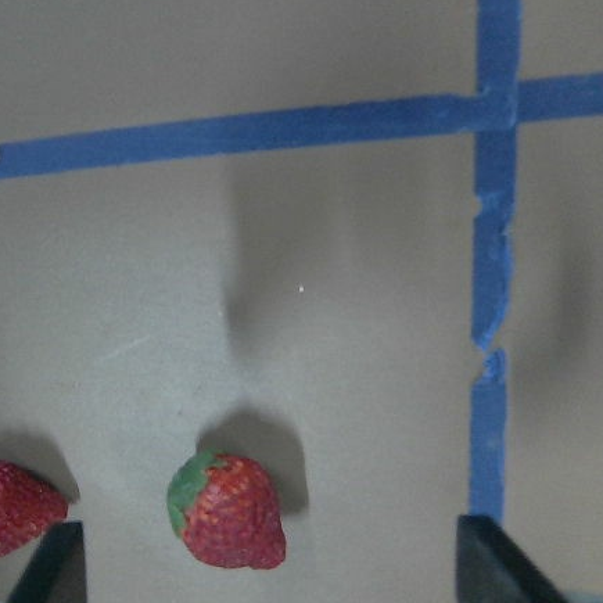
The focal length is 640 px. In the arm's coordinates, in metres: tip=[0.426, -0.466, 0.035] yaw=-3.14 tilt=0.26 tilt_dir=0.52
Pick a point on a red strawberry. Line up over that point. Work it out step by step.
Red strawberry: pixel (223, 510)
Going straight down, the gripper lands at: (287, 466)
Offset right in the picture ≈ -0.015 m
Offset up in the picture ≈ -0.003 m
Picture right, in the arm's axes = (cos(yaw), sin(yaw)) = (cos(-3.14), sin(-3.14)) = (-1.000, -0.002)
Picture up, in the arm's axes = (-sin(yaw), cos(yaw)) = (0.002, -1.000)
Move = offset right × picture right + offset up × picture up = -0.015 × (-1.000, -0.002) + (-0.003) × (0.002, -1.000) = (0.015, 0.003) m
Target = tip + move = (0.426, -0.466) + (0.015, 0.003) = (0.441, -0.463) m
Length of the move = √(0.015² + 0.003²) = 0.015 m
Lined up before the move (within 0.02 m)? 0.015 < 0.02, so yes
